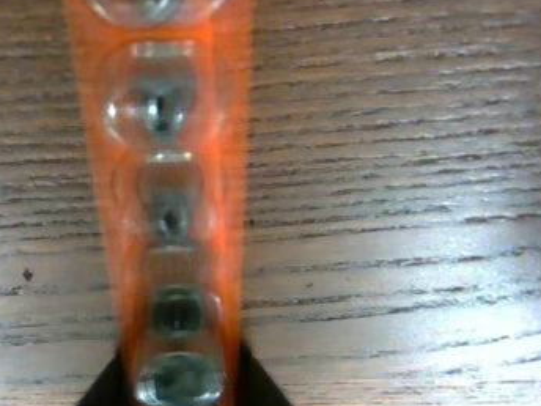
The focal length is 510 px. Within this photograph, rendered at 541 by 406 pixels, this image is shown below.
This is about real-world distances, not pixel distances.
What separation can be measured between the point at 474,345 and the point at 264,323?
39 mm

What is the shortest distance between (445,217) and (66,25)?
0.210 feet

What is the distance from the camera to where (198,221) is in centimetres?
7.7

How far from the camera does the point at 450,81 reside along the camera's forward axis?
7.6 cm

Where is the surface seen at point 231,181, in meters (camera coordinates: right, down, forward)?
(-0.006, -0.003, 0.077)

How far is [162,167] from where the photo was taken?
0.238 feet

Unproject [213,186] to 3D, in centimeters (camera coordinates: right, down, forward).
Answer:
(-0.9, -0.2, 7.6)

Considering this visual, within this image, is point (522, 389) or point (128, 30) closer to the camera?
point (128, 30)

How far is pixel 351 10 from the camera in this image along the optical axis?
69 mm

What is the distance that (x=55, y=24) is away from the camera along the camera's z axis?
64mm

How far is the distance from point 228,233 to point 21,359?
0.046 m

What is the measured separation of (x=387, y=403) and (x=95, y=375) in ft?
0.189

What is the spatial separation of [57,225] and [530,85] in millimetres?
73

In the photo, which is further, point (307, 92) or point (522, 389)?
point (522, 389)

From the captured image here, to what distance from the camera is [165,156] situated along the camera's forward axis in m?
0.072

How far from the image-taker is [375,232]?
86mm

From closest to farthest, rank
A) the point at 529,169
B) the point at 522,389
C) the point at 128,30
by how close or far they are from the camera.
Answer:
the point at 128,30 < the point at 529,169 < the point at 522,389

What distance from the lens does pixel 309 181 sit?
8.0cm

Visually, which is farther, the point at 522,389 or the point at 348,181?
the point at 522,389

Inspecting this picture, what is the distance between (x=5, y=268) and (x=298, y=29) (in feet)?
0.194

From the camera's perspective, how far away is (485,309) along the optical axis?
9.7 centimetres

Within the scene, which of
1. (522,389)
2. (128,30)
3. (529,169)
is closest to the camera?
(128,30)

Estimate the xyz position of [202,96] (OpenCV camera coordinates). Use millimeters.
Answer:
(-9, -14, 69)
